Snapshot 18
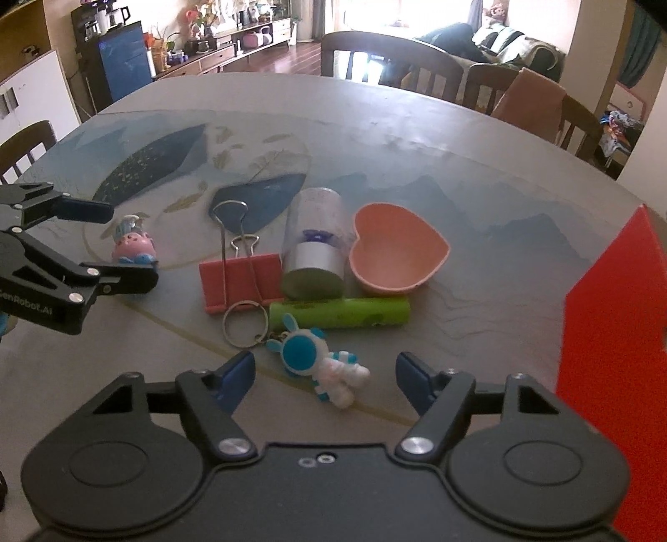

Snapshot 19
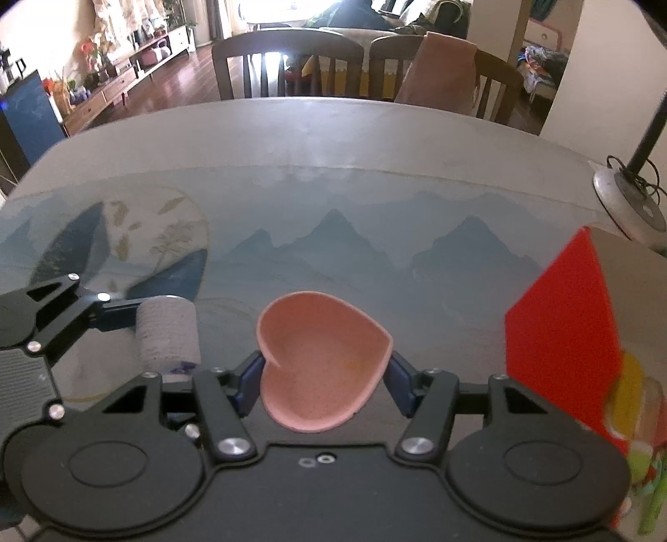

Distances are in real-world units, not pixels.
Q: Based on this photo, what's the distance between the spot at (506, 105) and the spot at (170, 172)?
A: roughly 33 inches
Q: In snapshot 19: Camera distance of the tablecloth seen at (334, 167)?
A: roughly 12 inches
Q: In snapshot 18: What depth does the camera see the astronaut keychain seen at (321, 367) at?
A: roughly 6 inches
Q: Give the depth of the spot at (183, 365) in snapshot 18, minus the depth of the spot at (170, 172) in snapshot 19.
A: -6 inches
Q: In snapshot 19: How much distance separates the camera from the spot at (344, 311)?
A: roughly 6 inches
